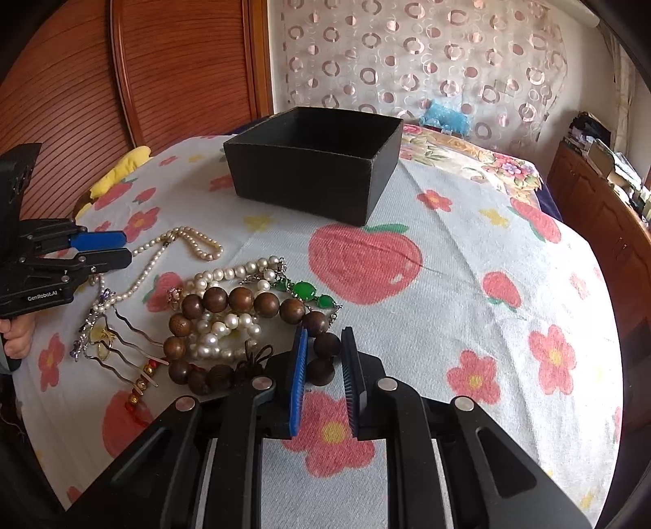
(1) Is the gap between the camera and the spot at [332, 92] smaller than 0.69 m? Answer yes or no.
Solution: No
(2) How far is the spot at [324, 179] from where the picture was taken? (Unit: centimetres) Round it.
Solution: Looks like 17 cm.
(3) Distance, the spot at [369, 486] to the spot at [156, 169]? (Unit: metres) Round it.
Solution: Estimated: 0.44 m.
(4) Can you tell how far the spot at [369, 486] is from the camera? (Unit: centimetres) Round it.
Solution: Looks like 8 cm.
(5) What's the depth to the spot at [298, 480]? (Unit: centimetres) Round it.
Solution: 9 cm.
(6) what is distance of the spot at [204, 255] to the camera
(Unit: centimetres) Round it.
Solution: 17 cm from the camera.
